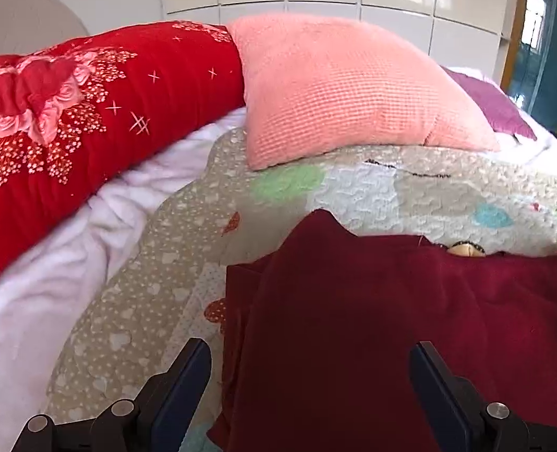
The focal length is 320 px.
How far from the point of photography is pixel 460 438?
58mm

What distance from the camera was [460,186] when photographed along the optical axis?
1.228 ft

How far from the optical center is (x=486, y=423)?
0.185 ft

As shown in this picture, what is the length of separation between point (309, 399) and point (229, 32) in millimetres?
655

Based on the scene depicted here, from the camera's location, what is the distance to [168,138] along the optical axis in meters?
0.466

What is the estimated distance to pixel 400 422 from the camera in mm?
150

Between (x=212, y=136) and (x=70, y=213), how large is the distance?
0.839ft

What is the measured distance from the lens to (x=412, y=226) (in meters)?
0.321

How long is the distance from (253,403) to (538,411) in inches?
8.00

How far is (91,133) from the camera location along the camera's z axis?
33.7 centimetres

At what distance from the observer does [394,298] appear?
225 millimetres

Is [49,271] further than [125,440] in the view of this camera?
Yes

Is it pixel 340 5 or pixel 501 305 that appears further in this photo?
pixel 340 5

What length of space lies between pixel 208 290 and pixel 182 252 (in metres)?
0.056

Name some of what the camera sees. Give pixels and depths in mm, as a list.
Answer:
- quilt (417, 186): 366 mm
- red duvet (51, 134): 296 mm
- garment (356, 352): 187 mm

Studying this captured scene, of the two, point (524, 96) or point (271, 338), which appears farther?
point (524, 96)

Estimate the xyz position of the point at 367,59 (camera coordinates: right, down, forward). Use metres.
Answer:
(0.119, -0.240, 0.401)

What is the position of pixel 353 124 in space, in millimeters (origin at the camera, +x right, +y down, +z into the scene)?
(95, -135, 400)
